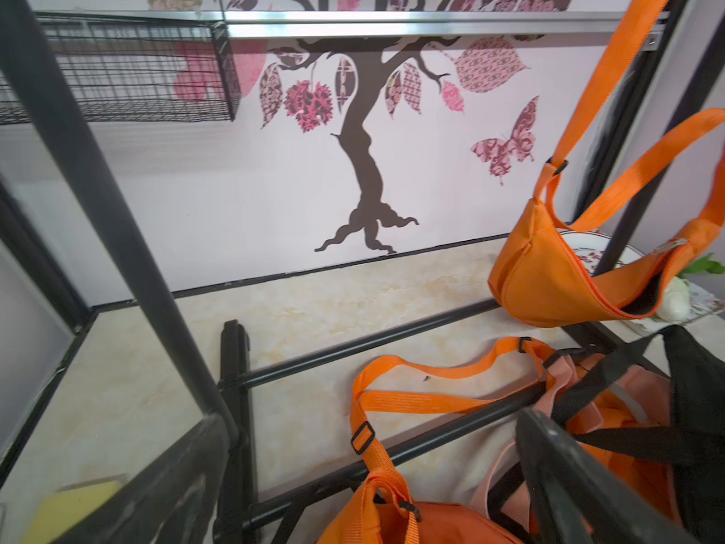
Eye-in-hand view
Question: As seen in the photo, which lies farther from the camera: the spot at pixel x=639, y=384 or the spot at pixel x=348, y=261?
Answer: the spot at pixel x=348, y=261

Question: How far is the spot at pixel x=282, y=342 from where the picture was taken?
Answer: about 51 centimetres

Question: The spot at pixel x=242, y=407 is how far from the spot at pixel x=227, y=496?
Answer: about 10 centimetres

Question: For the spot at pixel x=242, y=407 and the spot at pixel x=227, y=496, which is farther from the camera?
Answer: the spot at pixel x=242, y=407

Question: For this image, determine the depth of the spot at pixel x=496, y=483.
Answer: about 35 centimetres

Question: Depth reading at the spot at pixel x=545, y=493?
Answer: about 7 centimetres

